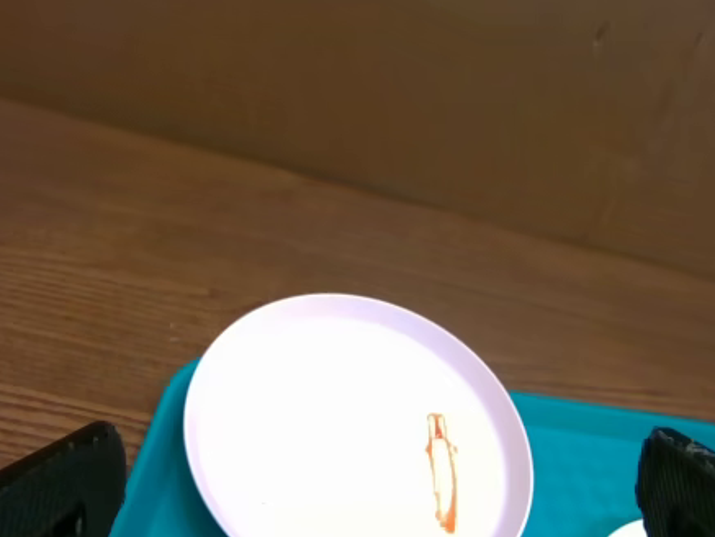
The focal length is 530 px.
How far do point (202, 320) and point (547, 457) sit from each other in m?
0.242

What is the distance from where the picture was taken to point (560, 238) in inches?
24.93

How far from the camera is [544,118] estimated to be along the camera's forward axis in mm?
553

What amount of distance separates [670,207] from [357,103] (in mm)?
381

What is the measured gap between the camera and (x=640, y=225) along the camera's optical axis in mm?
617

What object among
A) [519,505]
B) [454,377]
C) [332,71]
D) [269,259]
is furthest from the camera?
[332,71]

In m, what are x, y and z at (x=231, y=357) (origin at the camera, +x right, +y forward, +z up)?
(-0.070, 0.301, -0.050)

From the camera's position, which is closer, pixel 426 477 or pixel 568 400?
pixel 426 477

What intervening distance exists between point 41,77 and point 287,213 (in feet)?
1.028

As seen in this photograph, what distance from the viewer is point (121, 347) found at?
12.88 inches

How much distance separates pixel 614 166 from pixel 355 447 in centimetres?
45.6

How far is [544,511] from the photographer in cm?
29.4

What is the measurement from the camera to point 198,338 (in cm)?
34.9

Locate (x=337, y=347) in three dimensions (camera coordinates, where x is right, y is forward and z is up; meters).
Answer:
(-0.012, 0.337, -0.050)

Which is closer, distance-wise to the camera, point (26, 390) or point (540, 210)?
point (26, 390)

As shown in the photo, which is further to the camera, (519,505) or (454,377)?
(454,377)

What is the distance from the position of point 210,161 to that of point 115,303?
10.34 inches

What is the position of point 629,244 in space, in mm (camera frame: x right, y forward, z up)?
(332, 632, 29)

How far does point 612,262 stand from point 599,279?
6.3 cm

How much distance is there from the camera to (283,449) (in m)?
0.284

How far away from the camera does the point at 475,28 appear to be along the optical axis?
0.509 metres

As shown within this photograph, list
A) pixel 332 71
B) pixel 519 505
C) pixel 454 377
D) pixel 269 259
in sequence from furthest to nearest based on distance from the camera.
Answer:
pixel 332 71
pixel 269 259
pixel 454 377
pixel 519 505

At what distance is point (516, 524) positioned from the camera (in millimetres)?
261
